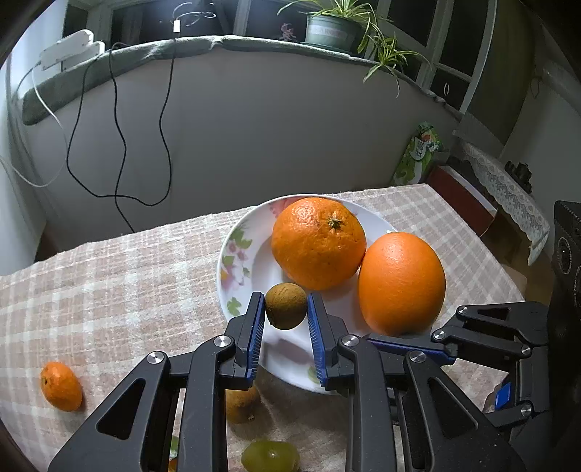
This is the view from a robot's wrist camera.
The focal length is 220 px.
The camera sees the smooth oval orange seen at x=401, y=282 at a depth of 0.119 meters.
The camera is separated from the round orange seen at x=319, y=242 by 0.146 meters.
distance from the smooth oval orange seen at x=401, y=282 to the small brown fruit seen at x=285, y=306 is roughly 0.070 meters
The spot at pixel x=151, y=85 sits 0.271 meters from the camera.
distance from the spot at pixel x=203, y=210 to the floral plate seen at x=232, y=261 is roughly 0.452 meters
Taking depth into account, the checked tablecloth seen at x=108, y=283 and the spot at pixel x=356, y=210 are 0.252 meters apart.
